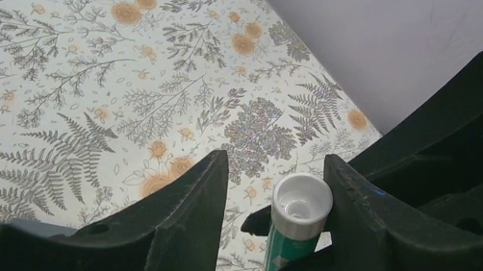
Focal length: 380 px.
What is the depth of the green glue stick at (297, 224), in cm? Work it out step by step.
True size ≈ 1.7 cm
Opposite edges: (272, 221), (322, 227)
Apparent size = √((322 - 272)² + (227 - 221)²) = 50 px
Distance = focal length · true size / apparent size = 380 · 1.7 / 50 = 12.9 cm
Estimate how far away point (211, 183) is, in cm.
11.9
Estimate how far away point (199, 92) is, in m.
0.540
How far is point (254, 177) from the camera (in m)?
0.523
